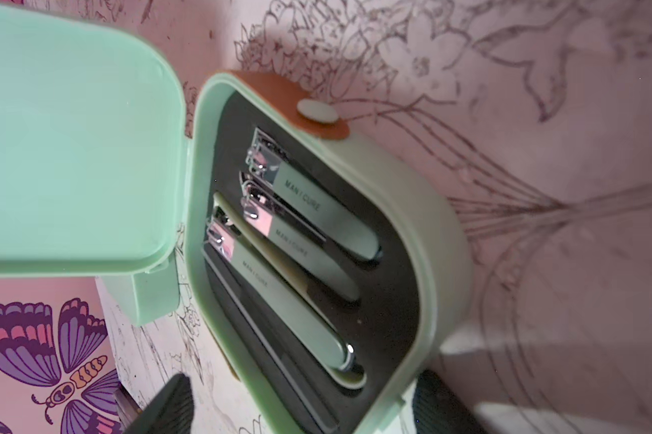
Q: Relative to my gripper, is the mint-green rounded-square plastic case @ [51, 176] on the left or the right?
A: left
Q: I'm teleoperating. How do I nudge the gripper in its own frame to get to the small clipper @ [319, 208]?
A: right: 0.4 centimeters; up: 4.4 centimeters; forward: 2.0 centimeters
Q: Moving forward 4 centimeters along where it's aimed, does the hand stay short of the mint-green rounded-square plastic case?
A: yes
